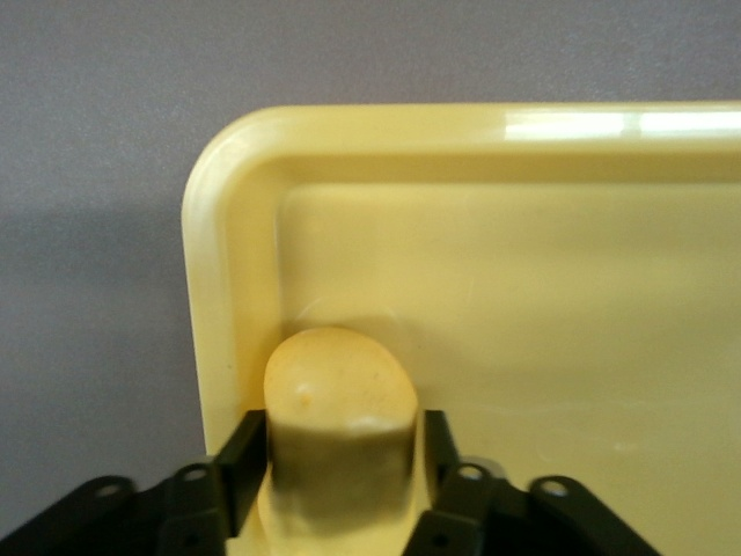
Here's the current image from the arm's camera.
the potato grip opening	5.2 centimetres
